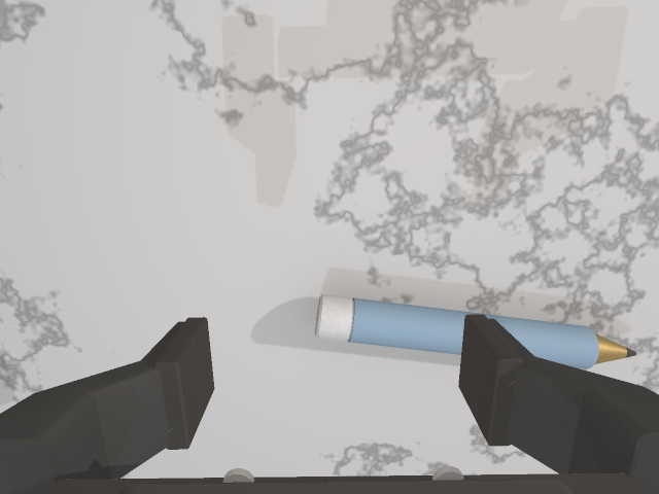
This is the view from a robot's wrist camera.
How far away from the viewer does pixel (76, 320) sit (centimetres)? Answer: approximately 18.2 centimetres
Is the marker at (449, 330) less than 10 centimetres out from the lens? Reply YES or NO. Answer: NO
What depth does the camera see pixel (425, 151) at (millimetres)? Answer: approximately 167 millimetres
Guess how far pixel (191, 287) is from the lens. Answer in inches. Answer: approximately 7.1 inches
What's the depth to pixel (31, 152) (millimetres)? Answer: approximately 162 millimetres
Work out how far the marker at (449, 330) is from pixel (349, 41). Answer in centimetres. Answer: approximately 12.1 centimetres
